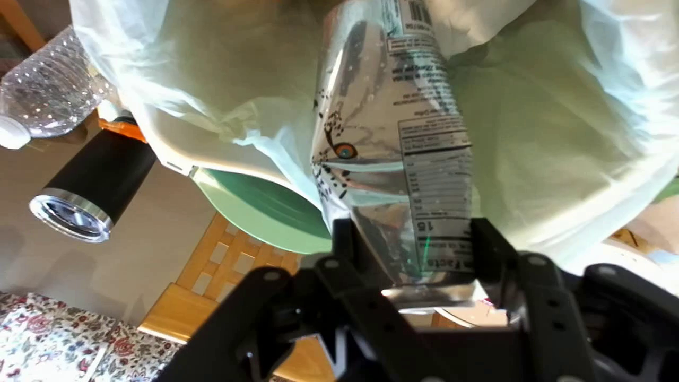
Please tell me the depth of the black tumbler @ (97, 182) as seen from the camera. 47.5 cm.
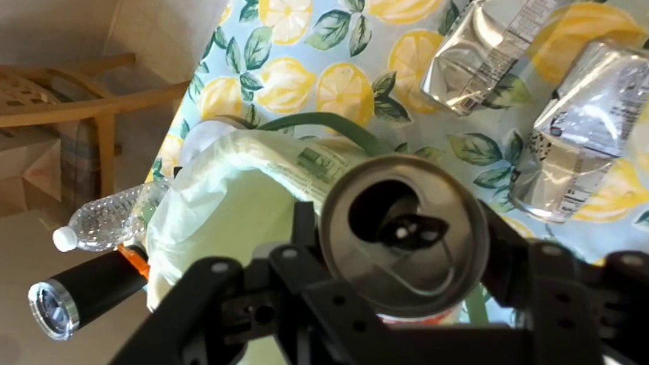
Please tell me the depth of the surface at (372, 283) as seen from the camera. 13.5 cm.
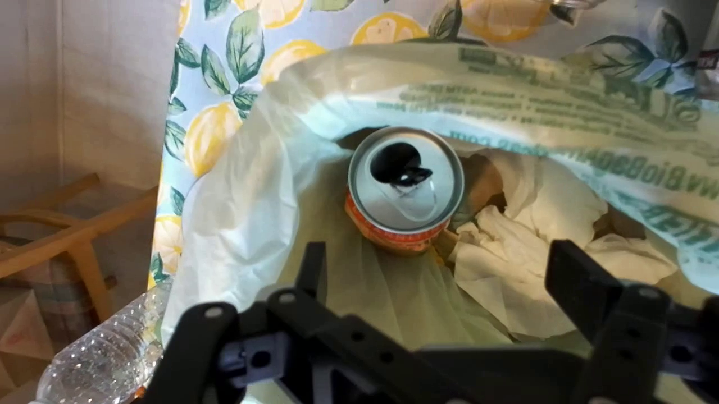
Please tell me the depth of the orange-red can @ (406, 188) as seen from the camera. 17.8 cm.
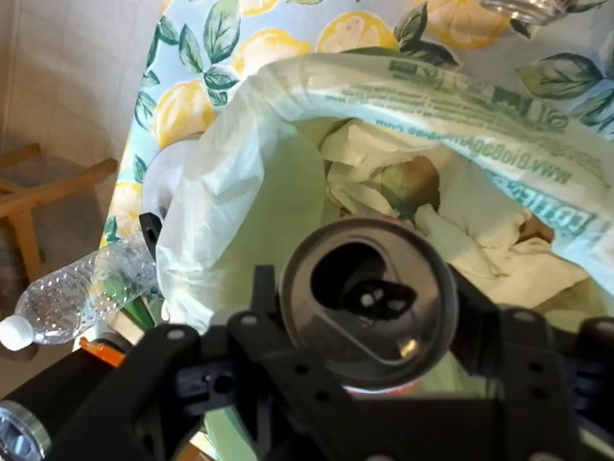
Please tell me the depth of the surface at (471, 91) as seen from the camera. 20.1 cm.
